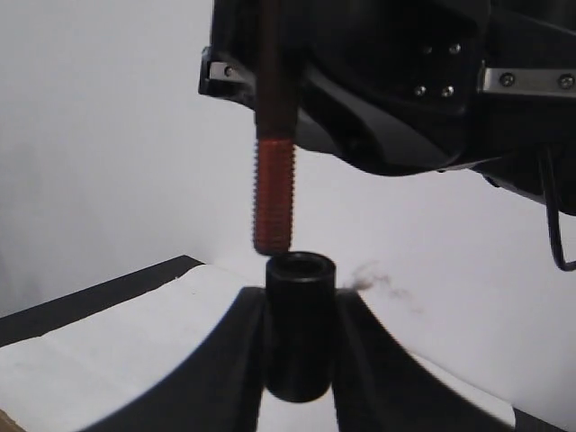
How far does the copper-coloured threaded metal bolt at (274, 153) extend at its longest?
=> 0.028 metres
